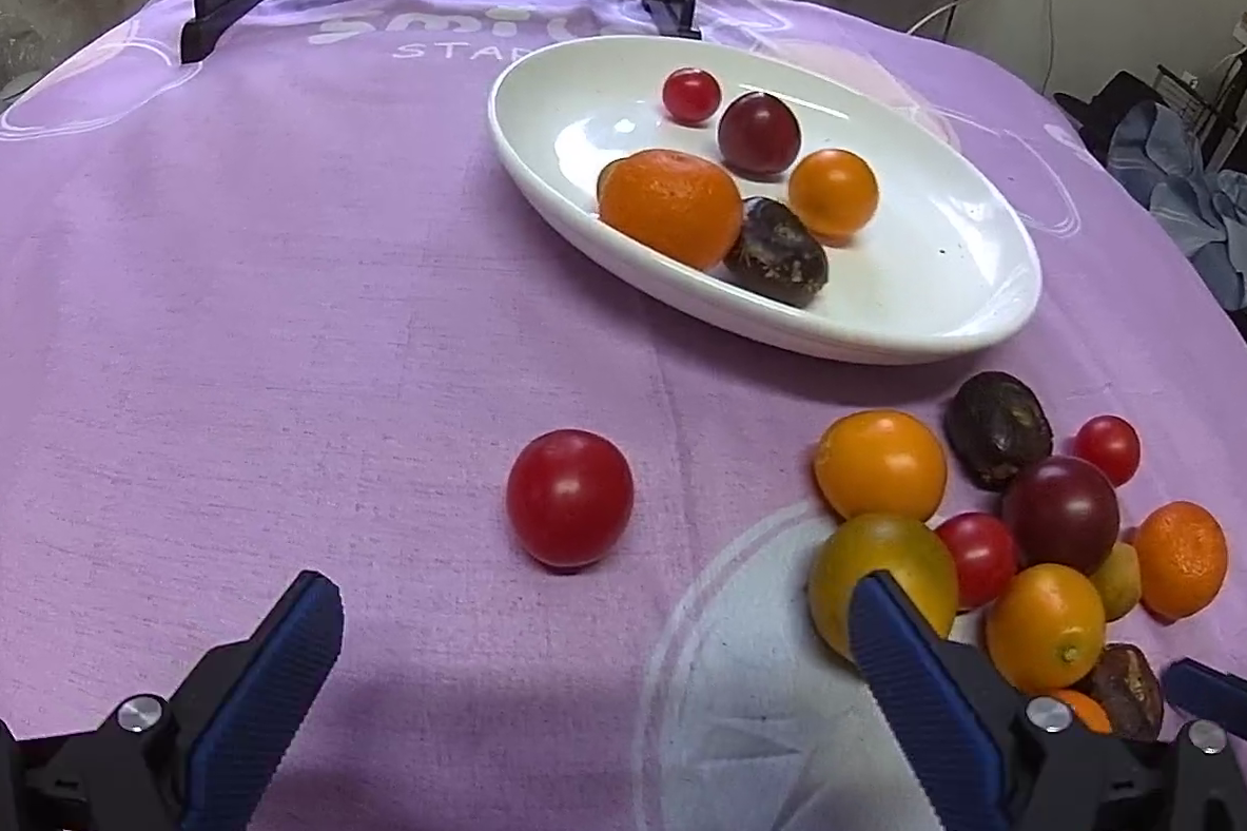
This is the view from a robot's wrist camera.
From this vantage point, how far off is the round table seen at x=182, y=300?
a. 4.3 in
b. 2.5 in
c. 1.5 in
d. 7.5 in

d

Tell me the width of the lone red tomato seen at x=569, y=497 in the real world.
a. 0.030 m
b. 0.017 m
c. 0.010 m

a

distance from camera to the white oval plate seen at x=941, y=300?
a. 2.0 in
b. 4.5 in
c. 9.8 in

c

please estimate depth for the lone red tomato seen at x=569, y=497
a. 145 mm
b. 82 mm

a

